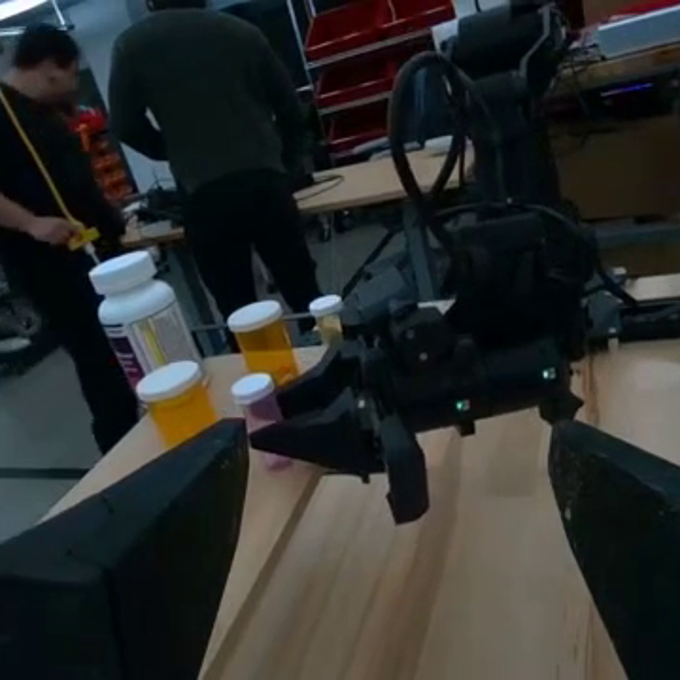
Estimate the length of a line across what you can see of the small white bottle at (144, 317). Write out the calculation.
Actual size ≈ 6.3 cm
Endpoints: (107, 332), (179, 303)
Size in pixels = √((179 − 107)² + (332 − 303)²) = 78 px
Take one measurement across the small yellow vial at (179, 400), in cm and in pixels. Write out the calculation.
Actual size ≈ 4.3 cm
Endpoints: (149, 416), (204, 388)
Size in pixels = √((204 − 149)² + (416 − 388)²) = 62 px
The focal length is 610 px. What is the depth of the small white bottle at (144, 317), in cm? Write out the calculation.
Distance from the camera = focal length × actual size / size in pixels = 610 × 6.3 / 78 = 49.3 cm
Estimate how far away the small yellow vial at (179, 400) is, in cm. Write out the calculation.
Distance from the camera = focal length × actual size / size in pixels = 610 × 4.3 / 62 = 42.3 cm
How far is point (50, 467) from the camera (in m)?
2.615
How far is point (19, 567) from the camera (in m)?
0.058
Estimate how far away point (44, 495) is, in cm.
244.0
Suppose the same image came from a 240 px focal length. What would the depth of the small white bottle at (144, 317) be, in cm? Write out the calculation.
Distance from the camera = focal length × actual size / size in pixels = 240 × 6.3 / 78 = 19.4 cm
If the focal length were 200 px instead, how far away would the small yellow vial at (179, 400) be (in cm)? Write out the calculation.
Distance from the camera = focal length × actual size / size in pixels = 200 × 4.3 / 62 = 13.9 cm
